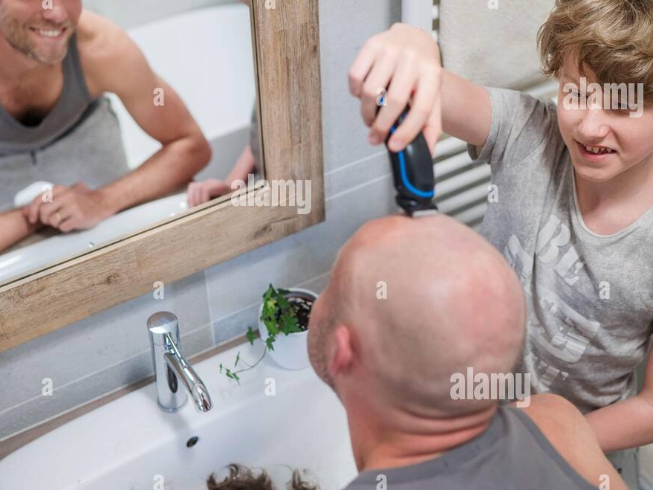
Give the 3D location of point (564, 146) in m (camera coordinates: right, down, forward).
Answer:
(0.33, -0.14, 1.20)

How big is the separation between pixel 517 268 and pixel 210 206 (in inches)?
17.8

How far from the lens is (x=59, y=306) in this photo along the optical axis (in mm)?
1176

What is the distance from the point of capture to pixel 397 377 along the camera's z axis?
0.79m

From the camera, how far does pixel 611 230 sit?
1.16 meters

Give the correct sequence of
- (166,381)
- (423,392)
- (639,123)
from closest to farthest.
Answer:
(423,392) → (639,123) → (166,381)

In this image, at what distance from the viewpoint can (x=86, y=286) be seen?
1.18 metres

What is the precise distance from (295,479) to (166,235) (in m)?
0.44

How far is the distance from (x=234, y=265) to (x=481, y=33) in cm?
54

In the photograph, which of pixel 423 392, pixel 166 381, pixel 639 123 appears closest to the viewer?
pixel 423 392

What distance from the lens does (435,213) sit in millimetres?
814

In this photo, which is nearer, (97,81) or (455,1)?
(97,81)

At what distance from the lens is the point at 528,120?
1.19 metres

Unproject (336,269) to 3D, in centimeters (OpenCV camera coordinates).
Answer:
(1, 2, 83)

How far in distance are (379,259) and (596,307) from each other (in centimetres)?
52

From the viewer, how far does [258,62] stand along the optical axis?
118cm

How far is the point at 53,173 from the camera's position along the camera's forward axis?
3.67ft

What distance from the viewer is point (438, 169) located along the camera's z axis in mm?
1515

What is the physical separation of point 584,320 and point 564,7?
1.38ft

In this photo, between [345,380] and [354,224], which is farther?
[354,224]

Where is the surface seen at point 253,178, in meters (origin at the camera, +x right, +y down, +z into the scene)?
(-0.11, -0.10, 1.28)

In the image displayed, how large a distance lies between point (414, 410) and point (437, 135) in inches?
10.8

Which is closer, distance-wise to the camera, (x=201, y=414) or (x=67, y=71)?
(x=67, y=71)
